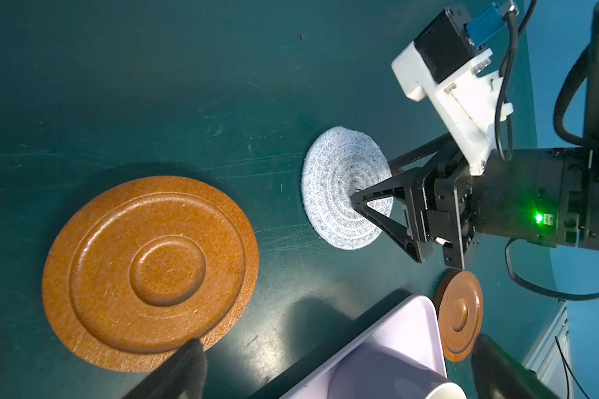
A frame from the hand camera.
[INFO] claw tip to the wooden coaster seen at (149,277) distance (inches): 5.1
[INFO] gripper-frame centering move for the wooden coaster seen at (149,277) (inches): left 4.4, then down 1.1
